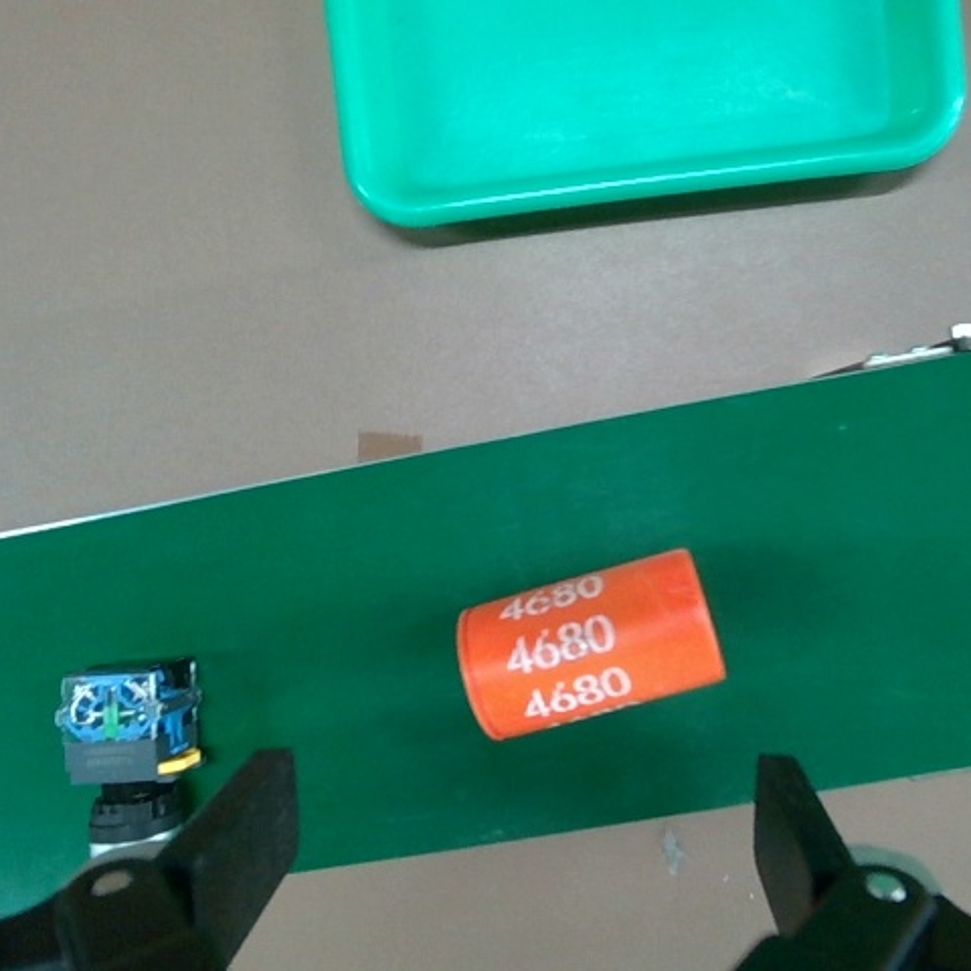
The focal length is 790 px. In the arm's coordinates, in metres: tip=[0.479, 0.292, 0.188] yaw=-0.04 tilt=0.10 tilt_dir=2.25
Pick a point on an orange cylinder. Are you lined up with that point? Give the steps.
Orange cylinder: pixel (585, 644)
Going straight down, the gripper lands at: (553, 709)
Error right in the picture ~ 0.008 m
Error up in the picture ~ 0.017 m
Picture right, in the arm's axes = (cos(yaw), sin(yaw)) = (cos(-0.04), sin(-0.04)) = (0.999, -0.040)
Picture up, in the arm's axes = (-sin(yaw), cos(yaw)) = (0.040, 0.999)
Move = error right * picture right + error up * picture up = 0.008 * (0.999, -0.040) + 0.017 * (0.040, 0.999) = (0.009, 0.017) m
New position = tip + move = (0.479, 0.292) + (0.009, 0.017) = (0.488, 0.309) m
Distance to move = sqrt(0.009**2 + 0.017**2) = 0.019 m
Lined up (within 0.02 m)? 0.019 < 0.02, so yes
